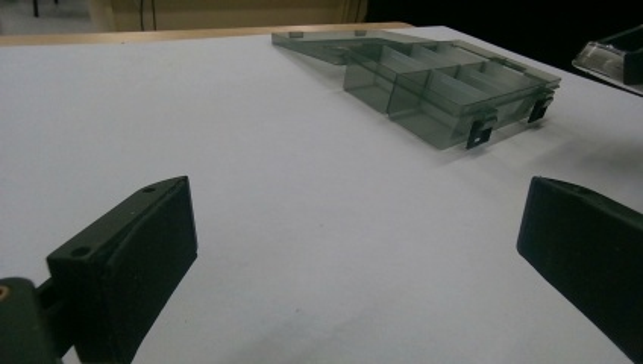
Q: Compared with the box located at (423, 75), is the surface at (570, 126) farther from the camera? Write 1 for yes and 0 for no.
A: 1
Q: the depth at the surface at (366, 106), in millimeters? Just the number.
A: 313
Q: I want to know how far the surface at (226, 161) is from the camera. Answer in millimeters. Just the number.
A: 216
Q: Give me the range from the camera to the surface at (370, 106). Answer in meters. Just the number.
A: 0.313
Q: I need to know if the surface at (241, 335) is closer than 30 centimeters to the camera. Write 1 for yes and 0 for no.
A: 1
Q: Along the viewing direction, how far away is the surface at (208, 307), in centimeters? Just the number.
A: 13.8
